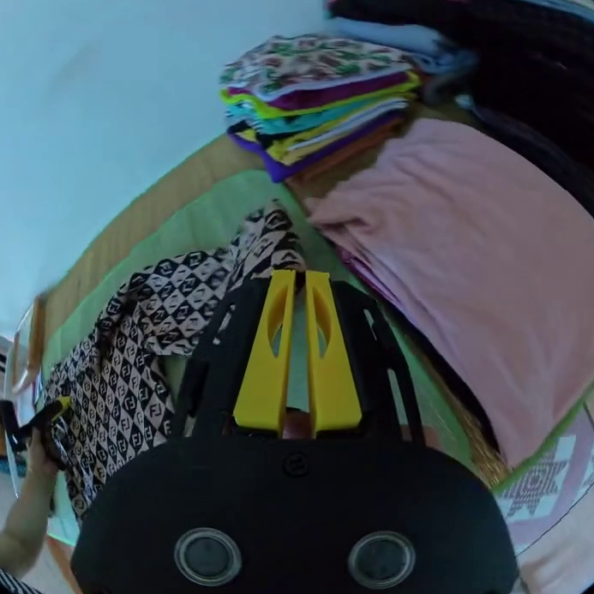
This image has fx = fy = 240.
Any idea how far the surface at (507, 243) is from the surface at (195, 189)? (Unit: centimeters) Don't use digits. seventy-six centimetres
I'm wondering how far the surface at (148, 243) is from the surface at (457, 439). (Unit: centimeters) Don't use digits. eighty-two centimetres
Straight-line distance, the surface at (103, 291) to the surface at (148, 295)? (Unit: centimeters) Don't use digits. twenty-eight centimetres
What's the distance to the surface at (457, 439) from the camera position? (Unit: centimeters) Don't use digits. twenty-five centimetres
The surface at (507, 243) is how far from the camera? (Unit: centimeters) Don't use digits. twenty-six centimetres
